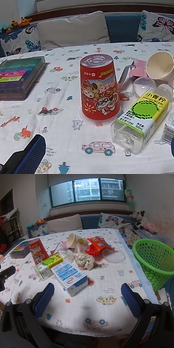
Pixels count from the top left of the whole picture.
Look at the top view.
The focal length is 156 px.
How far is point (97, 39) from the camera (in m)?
1.233
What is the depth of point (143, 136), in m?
0.214
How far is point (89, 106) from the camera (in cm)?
27.7
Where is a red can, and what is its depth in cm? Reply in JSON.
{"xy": [100, 91], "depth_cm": 25.5}
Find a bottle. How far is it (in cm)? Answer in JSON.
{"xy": [140, 119], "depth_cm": 23.4}
